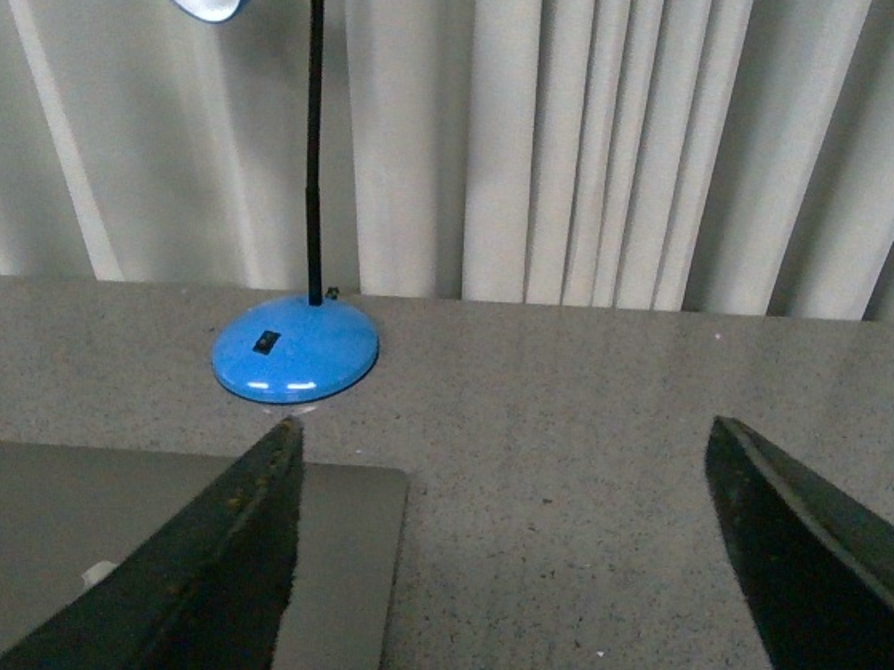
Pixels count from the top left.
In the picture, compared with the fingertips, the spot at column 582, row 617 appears lower.
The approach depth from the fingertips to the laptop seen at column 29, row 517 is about 19.3 cm.
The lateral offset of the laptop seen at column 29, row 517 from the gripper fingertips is 26.6 cm left.
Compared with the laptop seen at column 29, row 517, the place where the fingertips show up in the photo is higher.
